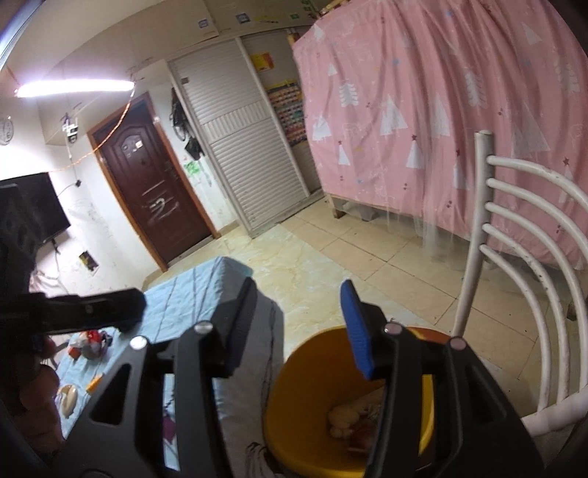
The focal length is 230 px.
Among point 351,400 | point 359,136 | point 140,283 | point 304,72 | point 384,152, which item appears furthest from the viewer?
point 140,283

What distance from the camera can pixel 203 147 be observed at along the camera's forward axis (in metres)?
1.817

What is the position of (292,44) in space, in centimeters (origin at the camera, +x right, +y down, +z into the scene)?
(-4.1, -150.1, 135.5)

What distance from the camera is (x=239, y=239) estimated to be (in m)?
2.418

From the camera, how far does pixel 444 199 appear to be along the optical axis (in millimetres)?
899

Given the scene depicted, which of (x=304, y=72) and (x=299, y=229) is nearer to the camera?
(x=304, y=72)

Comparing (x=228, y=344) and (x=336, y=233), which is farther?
(x=336, y=233)

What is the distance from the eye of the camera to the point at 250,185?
6.945 feet

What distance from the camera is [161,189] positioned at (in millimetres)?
2336

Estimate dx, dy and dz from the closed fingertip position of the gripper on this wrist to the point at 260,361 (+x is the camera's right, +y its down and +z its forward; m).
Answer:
(-0.057, 0.154, 0.162)

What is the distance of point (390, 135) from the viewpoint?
42.48 inches

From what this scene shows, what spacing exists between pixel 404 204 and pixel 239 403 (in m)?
1.209

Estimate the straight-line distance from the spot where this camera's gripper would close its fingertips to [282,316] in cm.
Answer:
33.9

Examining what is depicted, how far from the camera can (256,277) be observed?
5.498 ft

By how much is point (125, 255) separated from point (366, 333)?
9.929ft

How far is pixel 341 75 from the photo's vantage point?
3.755 feet

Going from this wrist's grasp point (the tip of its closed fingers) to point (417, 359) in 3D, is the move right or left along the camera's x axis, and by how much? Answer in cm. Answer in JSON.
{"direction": "right", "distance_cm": 3.8}

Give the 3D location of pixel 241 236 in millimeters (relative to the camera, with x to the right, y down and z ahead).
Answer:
(-624, 50, 2453)

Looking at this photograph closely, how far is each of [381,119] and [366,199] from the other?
0.538 meters

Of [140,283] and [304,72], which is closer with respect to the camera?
[304,72]

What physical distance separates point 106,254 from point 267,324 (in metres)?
2.382

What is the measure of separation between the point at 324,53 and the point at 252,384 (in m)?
1.670

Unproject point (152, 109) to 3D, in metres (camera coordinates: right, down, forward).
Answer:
(-1.653, -1.392, 1.908)

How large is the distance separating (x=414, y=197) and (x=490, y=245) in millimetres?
870

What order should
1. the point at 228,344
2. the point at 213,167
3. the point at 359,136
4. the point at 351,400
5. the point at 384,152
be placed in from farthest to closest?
the point at 213,167
the point at 359,136
the point at 384,152
the point at 351,400
the point at 228,344

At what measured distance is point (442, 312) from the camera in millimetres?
841

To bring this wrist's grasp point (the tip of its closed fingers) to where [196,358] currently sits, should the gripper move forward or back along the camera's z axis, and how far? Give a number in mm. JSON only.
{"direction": "back", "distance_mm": 72}
